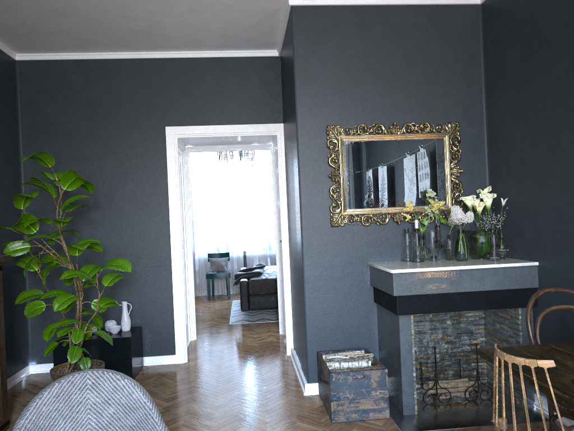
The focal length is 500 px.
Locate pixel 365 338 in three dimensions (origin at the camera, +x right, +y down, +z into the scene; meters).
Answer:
(0.60, 0.88, 3.82)

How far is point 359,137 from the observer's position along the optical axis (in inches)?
149

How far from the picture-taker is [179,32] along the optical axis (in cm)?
433

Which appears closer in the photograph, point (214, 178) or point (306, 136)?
point (306, 136)

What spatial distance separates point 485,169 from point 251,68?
7.87 feet

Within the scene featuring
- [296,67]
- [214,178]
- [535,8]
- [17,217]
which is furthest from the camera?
[214,178]

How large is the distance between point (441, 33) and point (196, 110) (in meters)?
2.33

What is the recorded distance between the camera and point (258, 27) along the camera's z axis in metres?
4.30

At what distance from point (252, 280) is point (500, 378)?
3.71 m

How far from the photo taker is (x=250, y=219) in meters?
9.37

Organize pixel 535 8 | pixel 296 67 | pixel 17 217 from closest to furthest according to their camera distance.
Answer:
pixel 535 8 → pixel 296 67 → pixel 17 217

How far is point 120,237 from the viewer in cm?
476

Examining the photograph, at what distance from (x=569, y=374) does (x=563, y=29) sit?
2141 mm

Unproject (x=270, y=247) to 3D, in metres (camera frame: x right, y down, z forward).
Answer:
(-0.31, 0.46, 9.40)

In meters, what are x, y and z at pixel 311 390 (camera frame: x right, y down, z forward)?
(0.19, 1.26, 3.76)

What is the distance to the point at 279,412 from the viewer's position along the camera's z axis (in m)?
3.43

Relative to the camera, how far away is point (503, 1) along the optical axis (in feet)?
11.7

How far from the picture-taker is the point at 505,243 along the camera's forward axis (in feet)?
11.5

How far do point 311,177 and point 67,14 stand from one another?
89.9 inches

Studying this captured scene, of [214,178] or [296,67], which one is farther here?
[214,178]

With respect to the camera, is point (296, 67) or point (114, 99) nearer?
point (296, 67)

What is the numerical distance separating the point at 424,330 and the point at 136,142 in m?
3.12

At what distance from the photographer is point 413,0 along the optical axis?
3.84 meters
